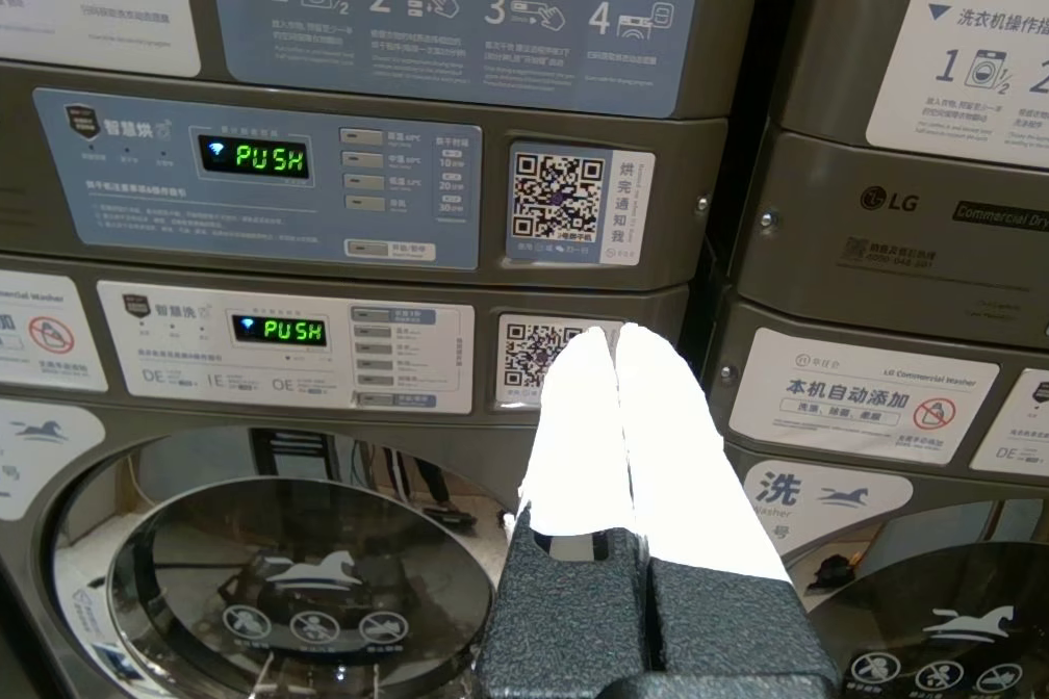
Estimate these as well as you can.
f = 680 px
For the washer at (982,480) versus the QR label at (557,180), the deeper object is the washer.
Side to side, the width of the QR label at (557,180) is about sixty-three millimetres.
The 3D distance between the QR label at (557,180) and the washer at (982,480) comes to four hundred sixty-two millimetres.
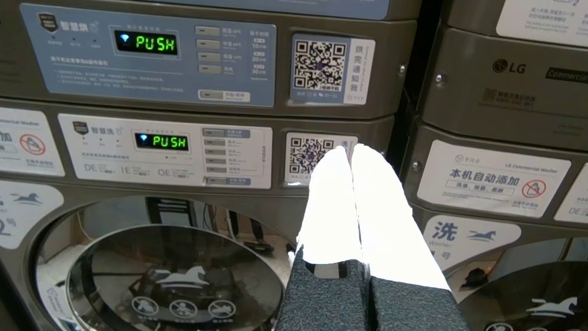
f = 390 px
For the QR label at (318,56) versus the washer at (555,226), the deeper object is the washer.
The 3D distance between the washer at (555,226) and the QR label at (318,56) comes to four hundred fifty-five millimetres.
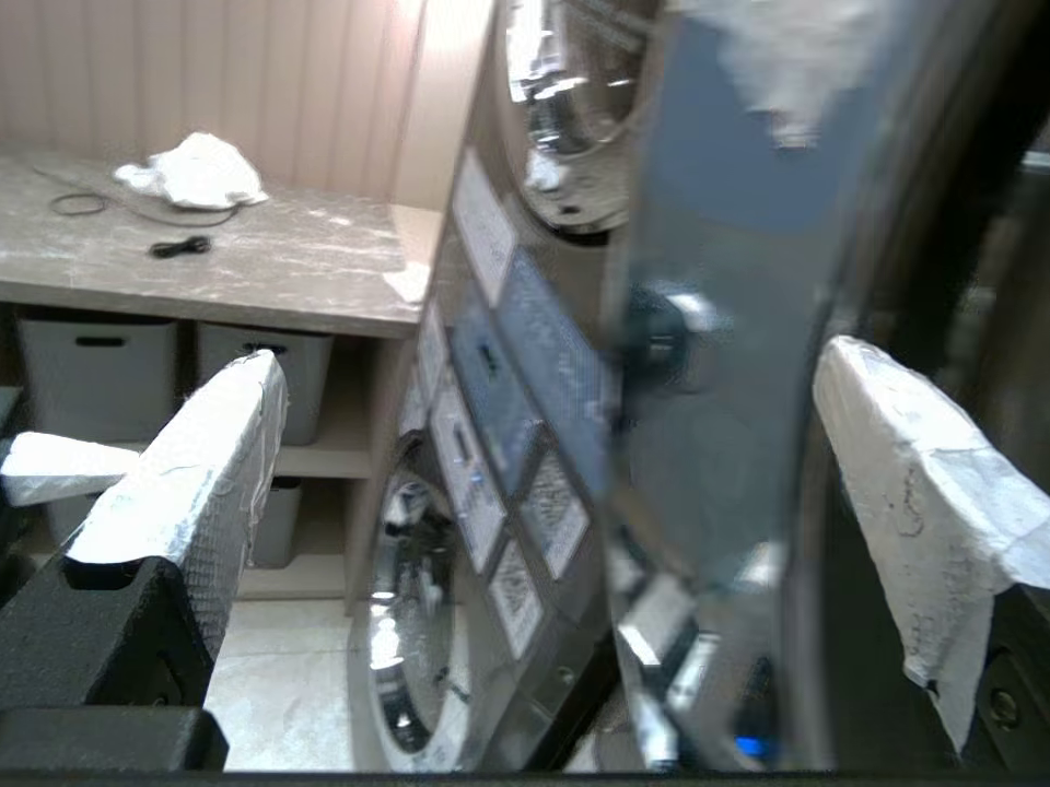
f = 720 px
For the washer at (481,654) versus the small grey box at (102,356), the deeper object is the small grey box.
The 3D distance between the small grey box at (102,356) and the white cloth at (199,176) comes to four hundred six millimetres.
